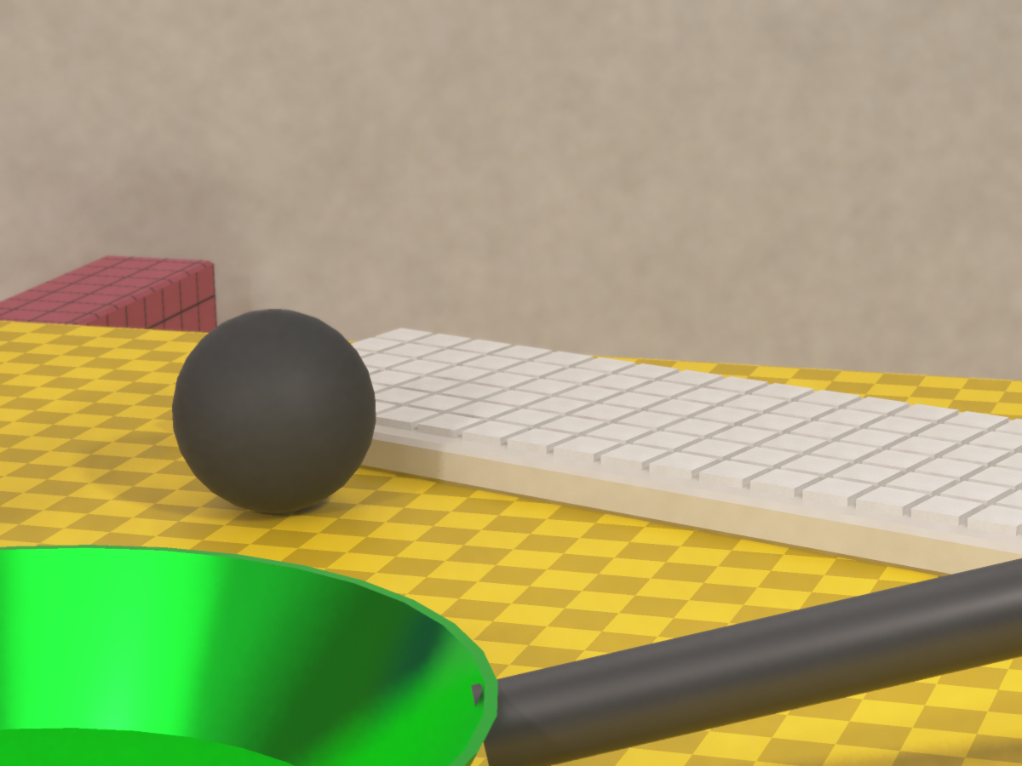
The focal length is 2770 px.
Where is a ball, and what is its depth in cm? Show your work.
Location: (273, 410)
Edges: (172, 411), (375, 411)
Span in the image = 375 - 172 = 203 px
Physical span ~ 6.5 cm
Depth = focal length * physical span / span in the image = 2770 * 6.5 / 203 = 88.7 cm
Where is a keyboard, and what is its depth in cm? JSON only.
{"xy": [701, 450], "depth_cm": 90.9}
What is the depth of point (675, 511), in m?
0.882
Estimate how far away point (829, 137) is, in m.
3.011
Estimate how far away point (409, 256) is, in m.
3.028
